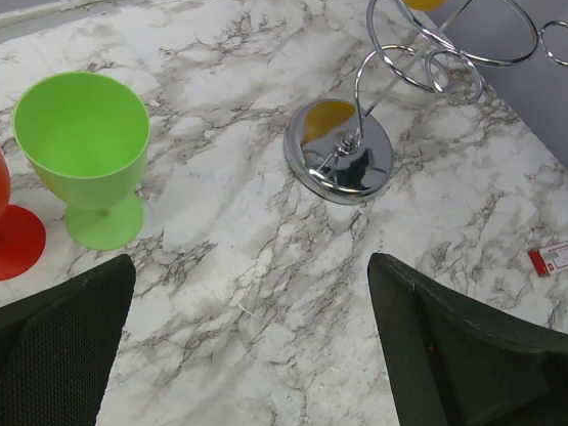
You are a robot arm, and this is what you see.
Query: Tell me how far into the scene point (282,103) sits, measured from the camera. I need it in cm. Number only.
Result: 52.8
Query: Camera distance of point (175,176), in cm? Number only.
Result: 44.1
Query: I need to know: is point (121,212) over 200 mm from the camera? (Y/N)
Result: Y
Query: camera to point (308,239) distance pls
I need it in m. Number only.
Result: 0.465
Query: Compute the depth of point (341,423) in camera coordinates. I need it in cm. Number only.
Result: 40.0
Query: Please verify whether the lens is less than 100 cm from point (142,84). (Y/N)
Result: Y
